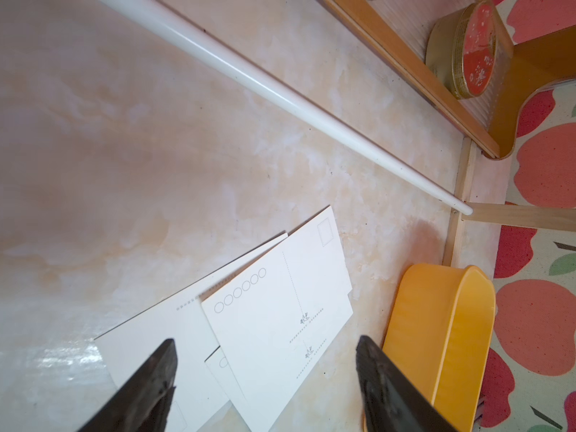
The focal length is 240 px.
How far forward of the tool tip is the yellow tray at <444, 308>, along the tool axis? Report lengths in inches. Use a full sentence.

The fingertips would draw even with the yellow tray at <444, 308> after a forward move of 4.8 inches.

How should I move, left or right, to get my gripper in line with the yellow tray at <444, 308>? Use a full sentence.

For alignment with the yellow tray at <444, 308>, the direction of travel is right.

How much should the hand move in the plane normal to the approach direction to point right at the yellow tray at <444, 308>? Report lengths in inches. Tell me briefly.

Go 7.6 inches right and 4.4 inches down.

